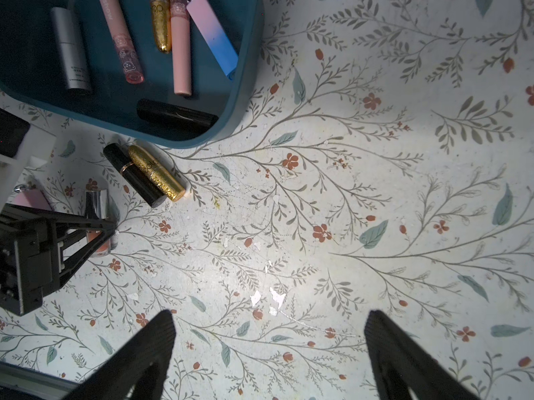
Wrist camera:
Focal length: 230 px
[INFO] the slim gold tube at column 148, row 164 left-right relation to gripper: Left
[INFO] the pink gloss tube at column 115, row 21 up/down offset (gripper frame): Up: 13.3 cm
[INFO] the slim gold tube at column 148, row 164 depth: 23.7 cm
[INFO] the pink gloss tube at column 115, row 21 offset from gripper (L/R): Left: 15.7 cm
[INFO] end effector to the pink gloss tube at column 115, row 21 axial: 20.4 cm
[INFO] tool-frame up/down offset to the slim gold tube at column 148, row 164: Up: 1.0 cm
